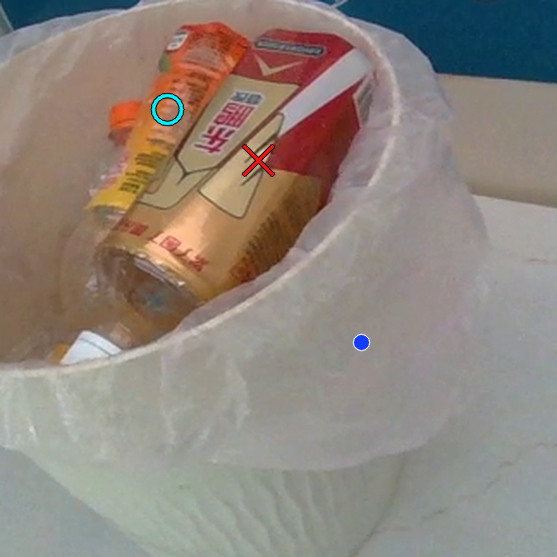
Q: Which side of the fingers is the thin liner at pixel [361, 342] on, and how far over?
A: Right by 3.7 centimeters.
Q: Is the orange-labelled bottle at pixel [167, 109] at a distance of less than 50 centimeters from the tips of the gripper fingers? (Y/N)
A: Y.
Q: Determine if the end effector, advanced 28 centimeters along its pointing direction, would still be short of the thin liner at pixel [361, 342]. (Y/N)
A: N.
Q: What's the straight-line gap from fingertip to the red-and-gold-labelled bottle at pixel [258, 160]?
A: About 18.1 centimeters.
